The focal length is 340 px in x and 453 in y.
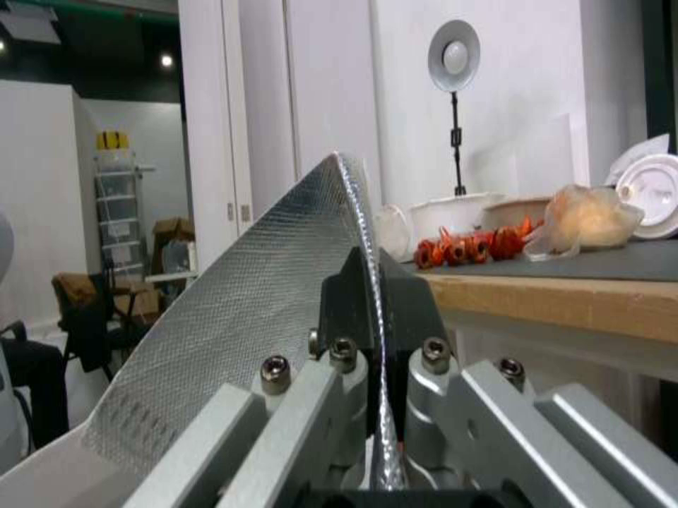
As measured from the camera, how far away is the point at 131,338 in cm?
237.4

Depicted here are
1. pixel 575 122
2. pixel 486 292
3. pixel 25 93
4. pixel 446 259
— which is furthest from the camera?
pixel 25 93

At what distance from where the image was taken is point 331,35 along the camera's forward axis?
147.4cm

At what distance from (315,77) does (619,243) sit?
4.094ft

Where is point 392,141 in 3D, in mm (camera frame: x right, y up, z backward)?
(230, 387, -1549)

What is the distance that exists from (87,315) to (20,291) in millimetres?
1054

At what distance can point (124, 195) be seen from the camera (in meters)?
3.332

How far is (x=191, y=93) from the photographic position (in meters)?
1.372

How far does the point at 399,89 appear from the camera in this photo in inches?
58.02

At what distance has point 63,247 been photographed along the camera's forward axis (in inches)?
108.94

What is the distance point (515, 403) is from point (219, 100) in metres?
1.251

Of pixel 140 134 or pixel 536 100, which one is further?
pixel 140 134

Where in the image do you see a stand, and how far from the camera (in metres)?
(455, 56), 0.820 metres

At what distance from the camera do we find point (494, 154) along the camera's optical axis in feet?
3.499

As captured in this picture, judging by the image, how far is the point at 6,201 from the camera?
8.601 feet

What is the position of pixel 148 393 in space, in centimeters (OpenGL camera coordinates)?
(-9.4, -5.0, -16.6)

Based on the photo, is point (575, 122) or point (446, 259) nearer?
point (446, 259)

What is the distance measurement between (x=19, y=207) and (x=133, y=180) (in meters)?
0.906
